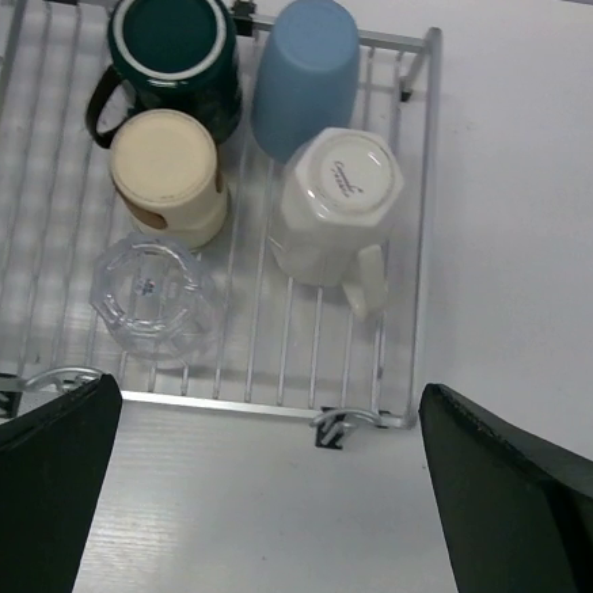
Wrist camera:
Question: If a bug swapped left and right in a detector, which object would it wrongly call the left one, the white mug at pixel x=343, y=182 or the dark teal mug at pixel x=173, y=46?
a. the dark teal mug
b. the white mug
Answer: b

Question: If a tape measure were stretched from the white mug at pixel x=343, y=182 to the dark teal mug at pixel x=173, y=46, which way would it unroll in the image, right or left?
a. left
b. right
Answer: a

